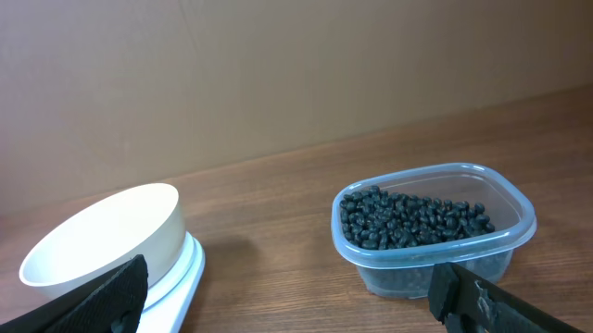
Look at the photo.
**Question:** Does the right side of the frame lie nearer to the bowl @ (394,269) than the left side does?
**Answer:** yes

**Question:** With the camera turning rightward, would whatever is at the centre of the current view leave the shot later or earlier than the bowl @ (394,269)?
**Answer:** earlier

